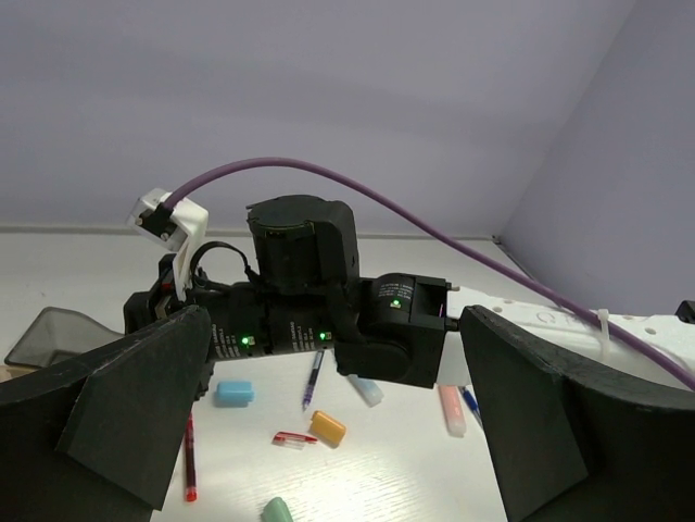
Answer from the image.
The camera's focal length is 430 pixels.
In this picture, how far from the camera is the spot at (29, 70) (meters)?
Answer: 0.542 meters
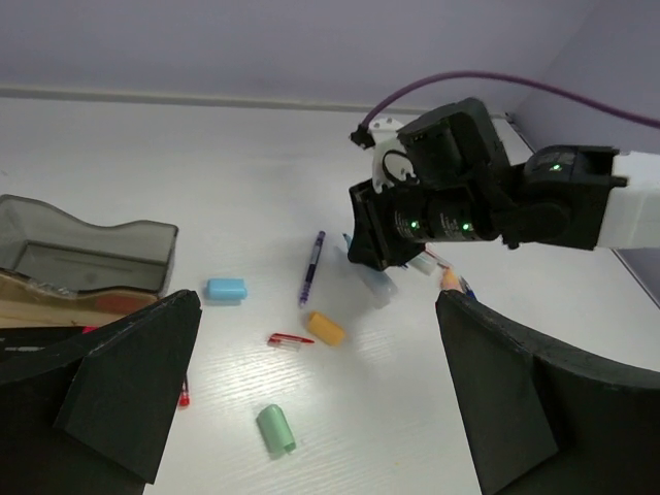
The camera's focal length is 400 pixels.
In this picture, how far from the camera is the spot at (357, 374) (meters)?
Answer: 0.445 meters
